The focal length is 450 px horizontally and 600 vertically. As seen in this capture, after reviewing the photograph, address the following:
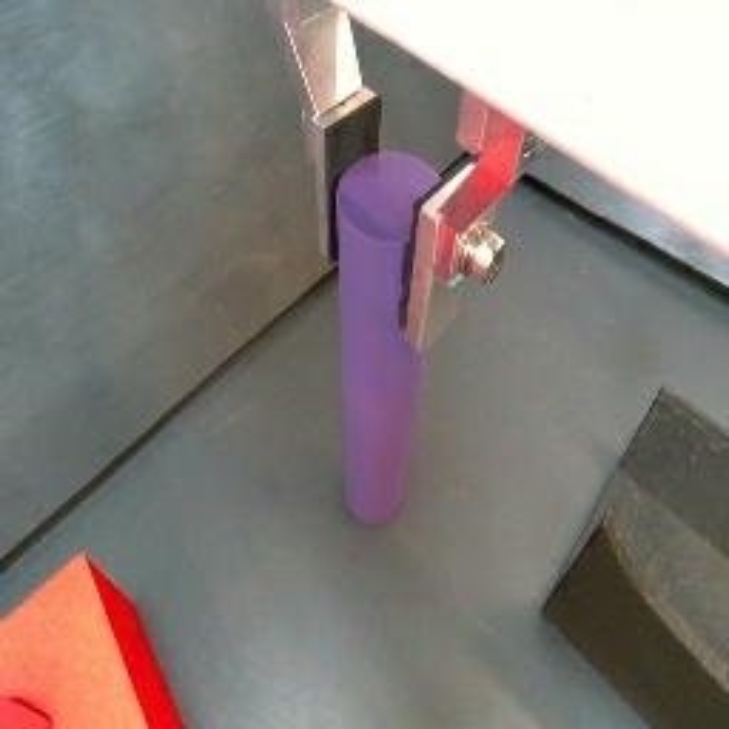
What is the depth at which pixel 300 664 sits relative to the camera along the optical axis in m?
0.21

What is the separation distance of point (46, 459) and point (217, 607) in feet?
0.38

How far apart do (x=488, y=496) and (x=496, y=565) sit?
0.03 m

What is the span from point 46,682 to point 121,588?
6.6 centimetres

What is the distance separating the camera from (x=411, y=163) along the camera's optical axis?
149 mm

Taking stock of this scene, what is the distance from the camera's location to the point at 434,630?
0.21 metres

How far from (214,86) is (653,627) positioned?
31.5 centimetres

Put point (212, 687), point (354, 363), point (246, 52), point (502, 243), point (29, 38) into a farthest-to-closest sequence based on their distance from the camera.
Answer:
point (246, 52) > point (29, 38) > point (212, 687) > point (354, 363) > point (502, 243)

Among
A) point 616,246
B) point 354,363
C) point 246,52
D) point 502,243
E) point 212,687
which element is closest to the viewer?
point 502,243

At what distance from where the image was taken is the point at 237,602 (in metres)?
0.23

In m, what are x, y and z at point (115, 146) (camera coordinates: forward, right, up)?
(0.258, -0.140, 0.097)

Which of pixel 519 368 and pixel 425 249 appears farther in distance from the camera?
pixel 519 368

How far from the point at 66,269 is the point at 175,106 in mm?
98

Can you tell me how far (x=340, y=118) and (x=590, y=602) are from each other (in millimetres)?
173

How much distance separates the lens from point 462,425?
0.27 meters

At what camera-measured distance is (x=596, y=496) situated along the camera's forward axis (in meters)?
0.24

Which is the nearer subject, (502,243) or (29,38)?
(502,243)

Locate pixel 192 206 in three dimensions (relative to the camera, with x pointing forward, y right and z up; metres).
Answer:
(0.280, -0.103, 0.076)

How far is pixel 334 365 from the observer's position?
29.6 cm

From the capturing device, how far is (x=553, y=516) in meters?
0.24

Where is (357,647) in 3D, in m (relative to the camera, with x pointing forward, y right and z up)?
(0.213, 0.001, -0.101)

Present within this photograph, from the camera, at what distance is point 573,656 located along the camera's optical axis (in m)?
0.21

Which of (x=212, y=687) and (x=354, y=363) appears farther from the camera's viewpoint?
(x=212, y=687)
